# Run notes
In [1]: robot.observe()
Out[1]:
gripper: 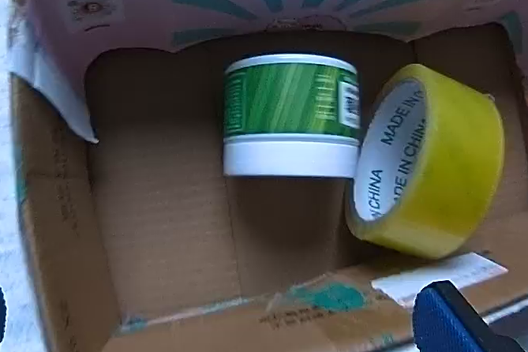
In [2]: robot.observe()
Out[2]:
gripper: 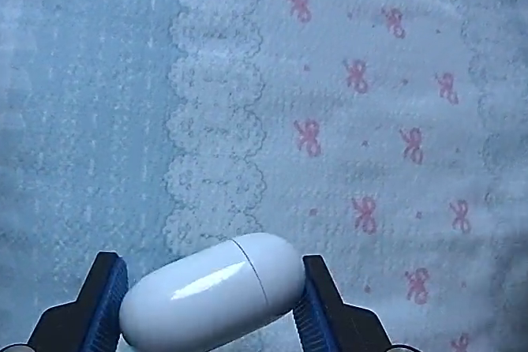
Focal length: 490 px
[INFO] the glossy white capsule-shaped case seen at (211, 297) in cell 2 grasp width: 0.020 metres
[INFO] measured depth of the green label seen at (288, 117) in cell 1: 0.210 metres
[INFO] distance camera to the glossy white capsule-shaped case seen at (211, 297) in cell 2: 0.094 metres
